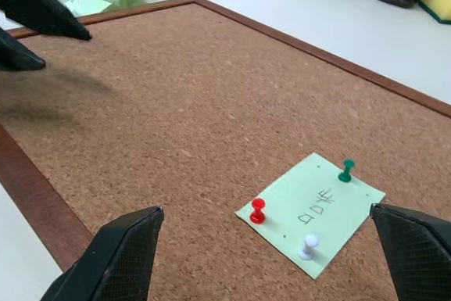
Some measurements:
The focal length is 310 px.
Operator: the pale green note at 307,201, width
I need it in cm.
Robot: around 5.1cm
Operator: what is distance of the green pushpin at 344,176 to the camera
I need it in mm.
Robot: around 182mm
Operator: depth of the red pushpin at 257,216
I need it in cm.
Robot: around 15.8cm
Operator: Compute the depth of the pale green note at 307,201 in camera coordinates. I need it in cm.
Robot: around 17.0cm
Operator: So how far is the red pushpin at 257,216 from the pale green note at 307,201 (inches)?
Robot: around 1.3in
